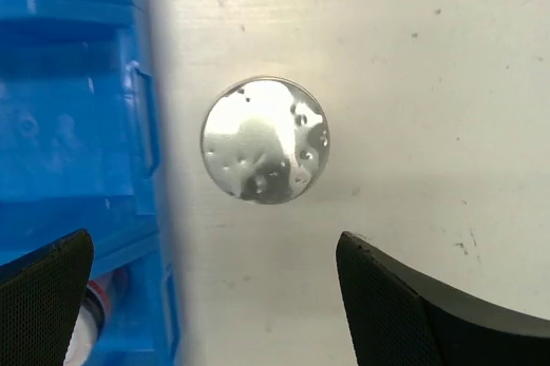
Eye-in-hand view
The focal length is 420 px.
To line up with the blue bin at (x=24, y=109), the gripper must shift left.
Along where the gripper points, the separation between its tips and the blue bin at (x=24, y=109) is 7 inches.
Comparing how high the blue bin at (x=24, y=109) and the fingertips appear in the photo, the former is higher.
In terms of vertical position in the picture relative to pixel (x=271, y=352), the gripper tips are further up.
